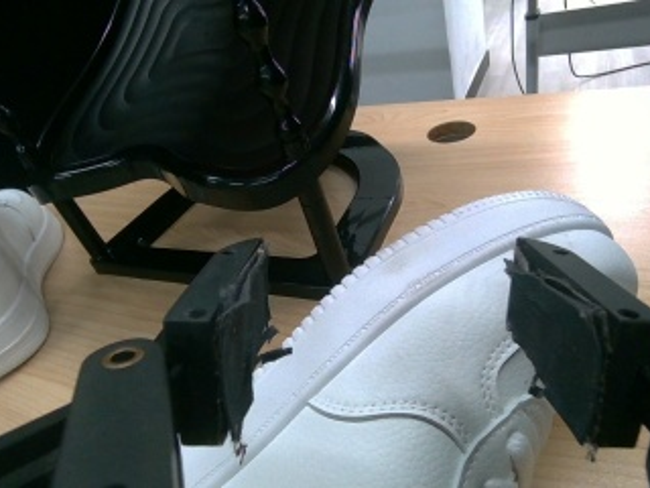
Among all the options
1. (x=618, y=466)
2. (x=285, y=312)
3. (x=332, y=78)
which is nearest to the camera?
(x=618, y=466)

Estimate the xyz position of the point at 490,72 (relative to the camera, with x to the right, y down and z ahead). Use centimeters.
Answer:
(81.6, -84.5, 212.1)

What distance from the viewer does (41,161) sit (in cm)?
36.5

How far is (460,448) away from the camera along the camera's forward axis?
11.9 centimetres

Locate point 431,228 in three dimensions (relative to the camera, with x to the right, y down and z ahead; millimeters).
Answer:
(38, -5, 157)

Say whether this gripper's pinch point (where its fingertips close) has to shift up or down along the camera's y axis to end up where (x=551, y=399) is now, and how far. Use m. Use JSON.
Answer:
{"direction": "down", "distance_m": 0.023}

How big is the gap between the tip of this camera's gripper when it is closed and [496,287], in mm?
48

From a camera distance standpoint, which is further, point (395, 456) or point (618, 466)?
point (618, 466)

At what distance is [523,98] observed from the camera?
457 millimetres

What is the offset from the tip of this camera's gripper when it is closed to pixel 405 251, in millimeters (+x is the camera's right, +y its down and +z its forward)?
(13, -4, 42)

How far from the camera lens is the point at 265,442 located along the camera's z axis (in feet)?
0.443

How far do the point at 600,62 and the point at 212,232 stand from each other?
219.7 cm

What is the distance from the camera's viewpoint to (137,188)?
0.551 meters

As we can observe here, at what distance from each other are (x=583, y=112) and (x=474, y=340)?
1.223 feet

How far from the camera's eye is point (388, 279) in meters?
0.149

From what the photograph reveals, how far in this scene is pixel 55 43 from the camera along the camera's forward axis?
38.6 cm

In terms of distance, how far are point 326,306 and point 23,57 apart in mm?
359

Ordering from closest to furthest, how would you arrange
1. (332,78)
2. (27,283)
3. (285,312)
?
(332,78), (285,312), (27,283)

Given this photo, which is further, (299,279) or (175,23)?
(175,23)

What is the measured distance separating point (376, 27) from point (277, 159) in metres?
1.646

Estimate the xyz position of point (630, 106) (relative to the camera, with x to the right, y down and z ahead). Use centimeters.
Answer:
(28.4, -12.8, 39.1)

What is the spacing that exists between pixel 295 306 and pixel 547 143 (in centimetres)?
26.4

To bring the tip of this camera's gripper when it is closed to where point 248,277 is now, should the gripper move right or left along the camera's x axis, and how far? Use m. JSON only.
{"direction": "left", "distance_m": 0.031}

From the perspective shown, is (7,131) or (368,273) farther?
(7,131)

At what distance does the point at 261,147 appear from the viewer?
0.262 m

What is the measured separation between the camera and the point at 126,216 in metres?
0.498
